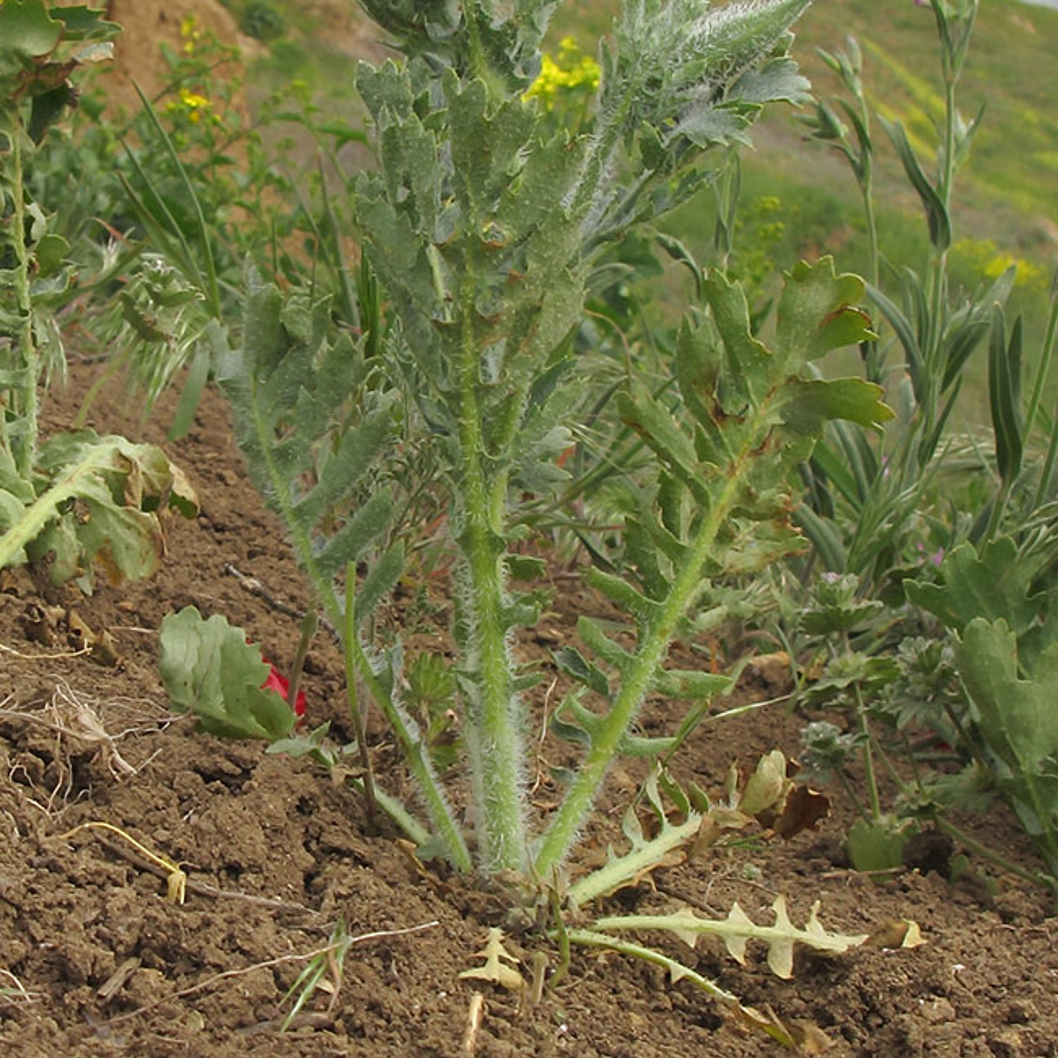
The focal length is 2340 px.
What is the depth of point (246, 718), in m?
0.655
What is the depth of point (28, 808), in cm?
62.3
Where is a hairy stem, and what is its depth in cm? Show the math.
Position in the image: (487, 632)
Opposite edges: (464, 280), (503, 871)
Size in pixels = sqrt((503 - 464)^2 + (871 - 280)^2) = 592 px
Real size ≈ 15.6 cm
Depth = focal length * real size / size in pixels = 2340 * 15.6 / 592 = 61.7 cm
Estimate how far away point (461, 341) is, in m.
0.594
